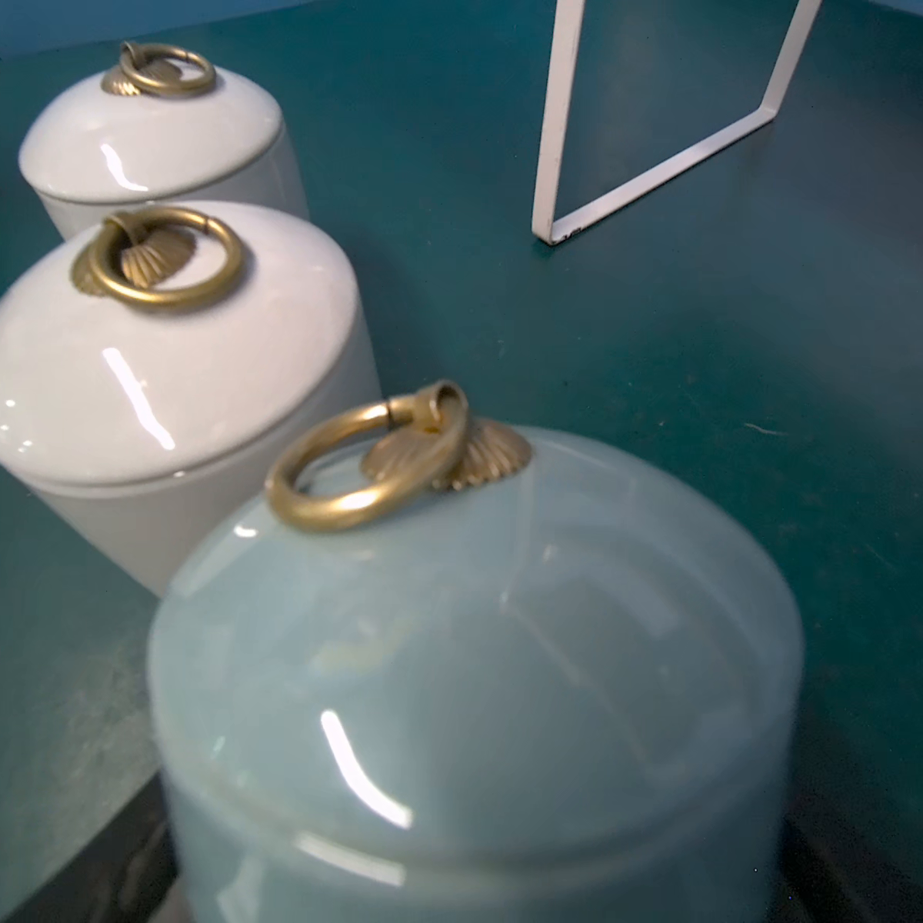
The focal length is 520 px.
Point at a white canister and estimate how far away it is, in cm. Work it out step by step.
Position in the image: (166, 126)
Opposite edges: (21, 146), (284, 124)
Span in pixels = √((284 - 21)² + (146 - 124)²) = 264 px
Physical span ≈ 7.8 cm
Depth = focal length × physical span / span in pixels = 520 × 7.8 / 264 = 15.4 cm
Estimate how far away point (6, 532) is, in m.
0.17
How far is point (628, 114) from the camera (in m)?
0.35
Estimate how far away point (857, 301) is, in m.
0.23
